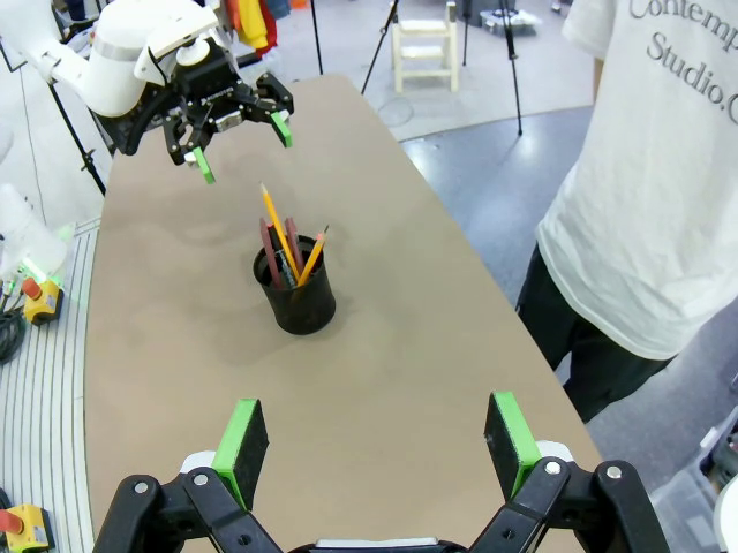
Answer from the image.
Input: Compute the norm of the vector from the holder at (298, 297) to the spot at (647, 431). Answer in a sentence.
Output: They're about 1.45 m apart.
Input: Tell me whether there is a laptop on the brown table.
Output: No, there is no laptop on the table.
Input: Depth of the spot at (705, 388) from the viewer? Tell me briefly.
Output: 1.29 m from the camera.
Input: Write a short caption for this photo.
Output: Robot grippers around a cup of pencils
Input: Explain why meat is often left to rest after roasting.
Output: Resting lets the juices settle back through the meat, so less is lost when it is carved.
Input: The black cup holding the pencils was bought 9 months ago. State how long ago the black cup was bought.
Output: The black cup was bought 9 months ago.
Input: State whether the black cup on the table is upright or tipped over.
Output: Upright
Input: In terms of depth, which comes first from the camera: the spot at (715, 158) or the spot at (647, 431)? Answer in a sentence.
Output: The spot at (715, 158) is nearer the lens.
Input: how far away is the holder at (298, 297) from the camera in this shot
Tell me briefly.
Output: Around 0.46 m.
